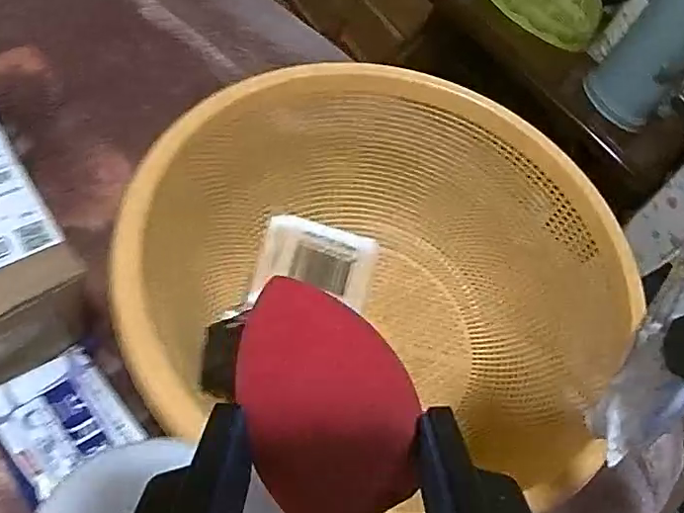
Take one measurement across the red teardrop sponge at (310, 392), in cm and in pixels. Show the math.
Actual size ≈ 5.0 cm
Edge pixels: (253, 309), (391, 508)
Apparent size = √((391 - 253)² + (508 - 309)²) = 242 px
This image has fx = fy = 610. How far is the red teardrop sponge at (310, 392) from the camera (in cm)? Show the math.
Depth = focal length × actual size / apparent size = 610 × 5.0 / 242 = 12.6 cm
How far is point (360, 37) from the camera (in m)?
1.459
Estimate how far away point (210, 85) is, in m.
0.444
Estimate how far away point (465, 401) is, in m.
0.371
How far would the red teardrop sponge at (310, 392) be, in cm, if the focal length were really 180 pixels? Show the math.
Depth = focal length × actual size / apparent size = 180 × 5.0 / 242 = 3.7 cm
